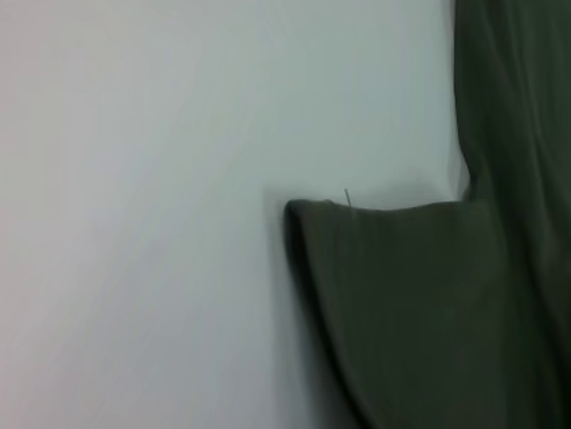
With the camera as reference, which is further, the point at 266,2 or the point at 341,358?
the point at 266,2

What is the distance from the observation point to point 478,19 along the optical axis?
0.332 metres

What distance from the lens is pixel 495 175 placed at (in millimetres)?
287

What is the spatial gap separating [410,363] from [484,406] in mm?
31

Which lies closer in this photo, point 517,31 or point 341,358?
point 341,358

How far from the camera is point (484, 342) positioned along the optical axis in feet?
0.828

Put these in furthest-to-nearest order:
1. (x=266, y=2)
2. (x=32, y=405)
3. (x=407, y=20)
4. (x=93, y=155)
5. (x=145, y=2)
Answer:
(x=407, y=20)
(x=266, y=2)
(x=145, y=2)
(x=93, y=155)
(x=32, y=405)

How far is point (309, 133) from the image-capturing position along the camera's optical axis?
0.775 ft

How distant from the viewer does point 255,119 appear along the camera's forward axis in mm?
224

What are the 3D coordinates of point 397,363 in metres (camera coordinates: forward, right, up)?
(0.224, 0.031, -0.041)

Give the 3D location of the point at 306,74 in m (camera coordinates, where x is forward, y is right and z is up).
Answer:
(0.246, 0.006, 0.042)

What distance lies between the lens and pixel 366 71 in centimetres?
26.8

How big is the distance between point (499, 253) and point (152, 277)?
5.34 inches

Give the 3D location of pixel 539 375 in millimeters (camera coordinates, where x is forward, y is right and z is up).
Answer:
(253, 79, -50)

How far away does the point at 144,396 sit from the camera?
0.170 metres

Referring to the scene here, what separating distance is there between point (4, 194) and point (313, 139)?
0.315ft

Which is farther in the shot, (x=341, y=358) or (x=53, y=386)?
(x=341, y=358)

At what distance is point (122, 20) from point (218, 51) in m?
0.029

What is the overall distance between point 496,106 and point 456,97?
1.6 cm

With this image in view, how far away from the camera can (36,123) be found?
0.585ft

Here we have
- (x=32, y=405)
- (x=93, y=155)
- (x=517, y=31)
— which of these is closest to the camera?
(x=32, y=405)

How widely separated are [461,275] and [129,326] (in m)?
0.123

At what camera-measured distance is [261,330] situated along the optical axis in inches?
7.73
